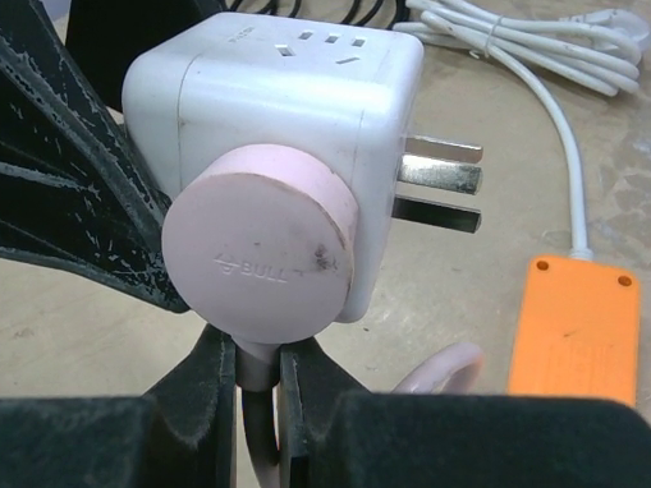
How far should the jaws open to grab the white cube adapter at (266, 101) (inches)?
Approximately 2.0 in.
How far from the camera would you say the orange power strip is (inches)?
Approximately 9.8 in.
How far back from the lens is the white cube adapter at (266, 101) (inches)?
Approximately 4.1 in.
